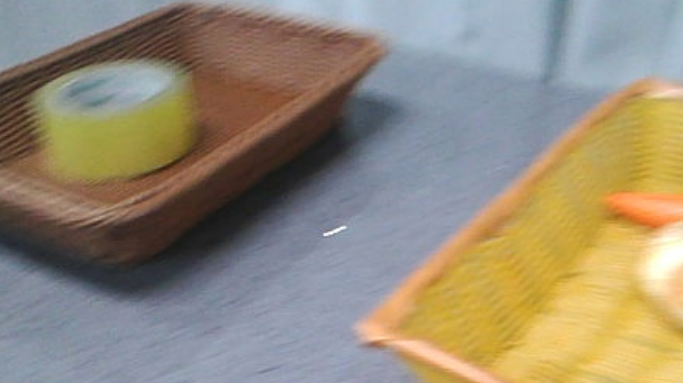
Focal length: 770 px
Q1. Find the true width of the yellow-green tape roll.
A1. about 11.6 cm

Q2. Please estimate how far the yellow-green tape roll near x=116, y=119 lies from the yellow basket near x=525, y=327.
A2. about 33.1 cm

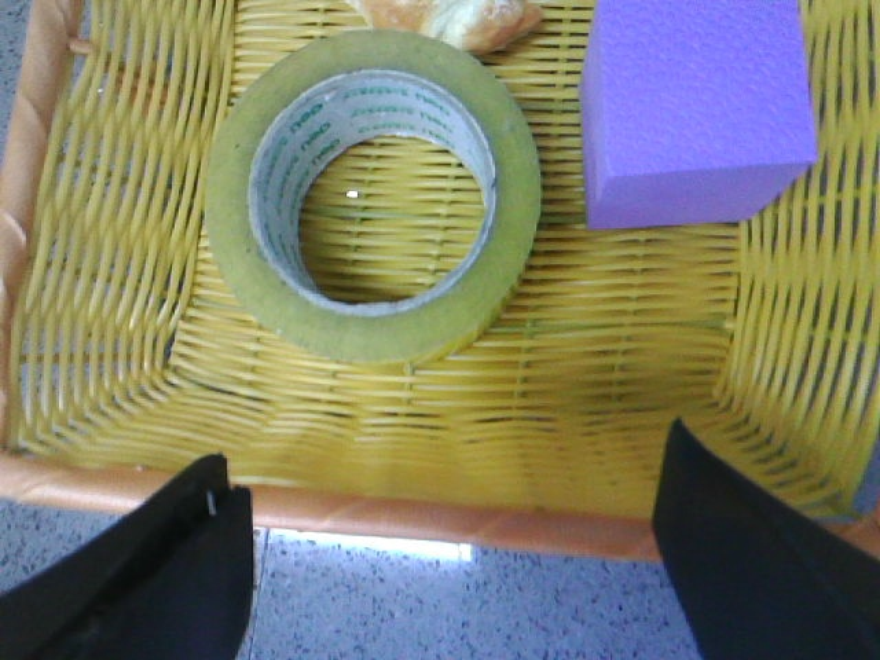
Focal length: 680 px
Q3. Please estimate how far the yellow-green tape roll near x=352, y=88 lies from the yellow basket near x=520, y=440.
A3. about 13.5 cm

